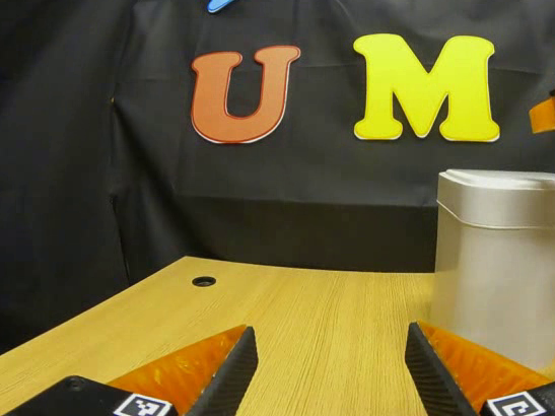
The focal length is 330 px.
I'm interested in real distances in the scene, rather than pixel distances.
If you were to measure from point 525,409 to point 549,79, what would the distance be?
82.4cm

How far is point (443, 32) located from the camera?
1.895 feet

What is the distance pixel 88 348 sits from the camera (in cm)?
37.7

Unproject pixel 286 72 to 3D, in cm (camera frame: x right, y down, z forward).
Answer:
(1.1, -35.9, 70.2)

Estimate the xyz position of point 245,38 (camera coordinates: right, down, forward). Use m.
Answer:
(-0.101, -0.481, 0.716)

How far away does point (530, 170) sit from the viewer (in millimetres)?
554

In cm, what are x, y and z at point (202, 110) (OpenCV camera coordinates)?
(-19.4, -27.1, 76.1)

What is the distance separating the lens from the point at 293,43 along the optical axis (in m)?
0.690

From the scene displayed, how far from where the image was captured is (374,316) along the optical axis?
48.4 cm

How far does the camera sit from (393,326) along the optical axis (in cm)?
44.6

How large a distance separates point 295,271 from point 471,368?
2.016ft

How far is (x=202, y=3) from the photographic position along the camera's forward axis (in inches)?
28.70

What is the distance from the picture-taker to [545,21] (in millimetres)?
471

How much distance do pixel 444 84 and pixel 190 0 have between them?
74.7 centimetres

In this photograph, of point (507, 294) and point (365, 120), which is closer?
point (507, 294)

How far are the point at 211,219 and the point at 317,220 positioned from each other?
264 millimetres

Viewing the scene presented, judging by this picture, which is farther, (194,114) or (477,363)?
(194,114)

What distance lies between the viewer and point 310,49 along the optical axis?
0.677 metres

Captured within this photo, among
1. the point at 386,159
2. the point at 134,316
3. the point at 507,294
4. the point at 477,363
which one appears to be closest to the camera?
the point at 477,363

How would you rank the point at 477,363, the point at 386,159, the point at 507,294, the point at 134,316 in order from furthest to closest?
the point at 386,159
the point at 134,316
the point at 507,294
the point at 477,363

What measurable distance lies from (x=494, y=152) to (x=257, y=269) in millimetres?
605

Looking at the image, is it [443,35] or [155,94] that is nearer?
[443,35]

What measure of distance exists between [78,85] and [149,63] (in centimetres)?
21.4
